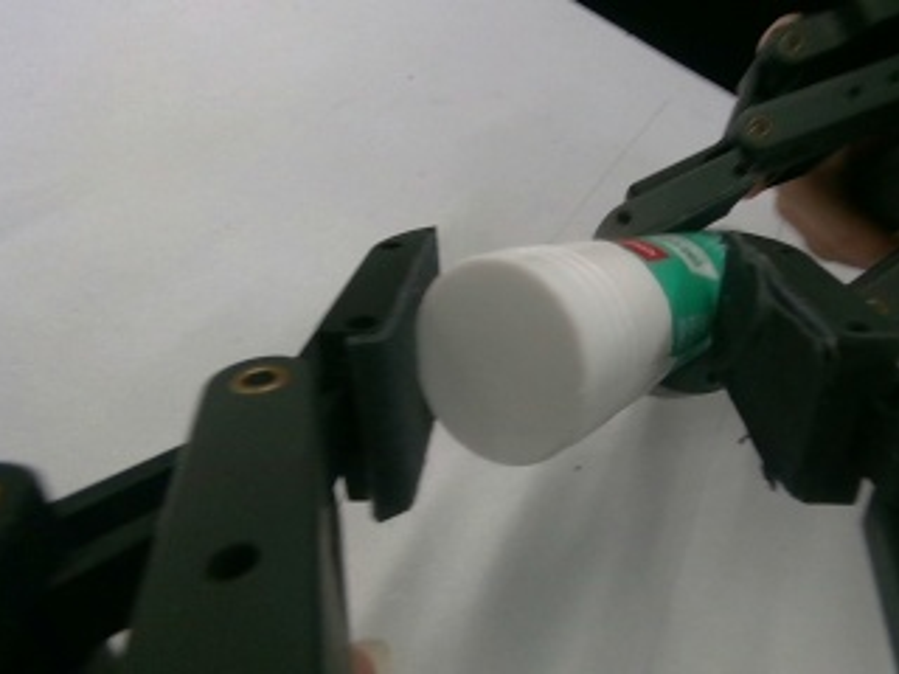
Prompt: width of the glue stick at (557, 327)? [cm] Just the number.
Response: 2.8

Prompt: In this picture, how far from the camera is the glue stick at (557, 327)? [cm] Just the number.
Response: 8.4

